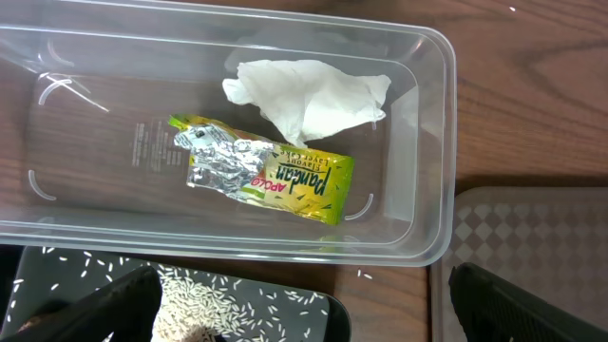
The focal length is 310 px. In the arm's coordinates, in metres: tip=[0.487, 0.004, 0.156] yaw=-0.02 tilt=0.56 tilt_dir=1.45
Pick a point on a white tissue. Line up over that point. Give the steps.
White tissue: pixel (317, 101)
Going straight down, the gripper lands at: (296, 249)
Gap right in the image ≈ 0.015 m
Gap up in the image ≈ 0.092 m
Image right, in the arm's axes = (cos(yaw), sin(yaw)) = (cos(-0.02), sin(-0.02)) = (1.000, -0.020)
Image up, in the arm's axes = (-sin(yaw), cos(yaw)) = (0.020, 1.000)
Move = gap right · image right + gap up · image up = 0.015 · (1.000, -0.020) + 0.092 · (0.020, 1.000) = (0.017, 0.092) m
Goal = tip + move = (0.487, 0.004) + (0.017, 0.092) = (0.504, 0.096) m
Distance to move = √(0.017² + 0.092²) = 0.094 m
Already lined up (within 0.02 m)? 0.094 ≥ 0.02, so no
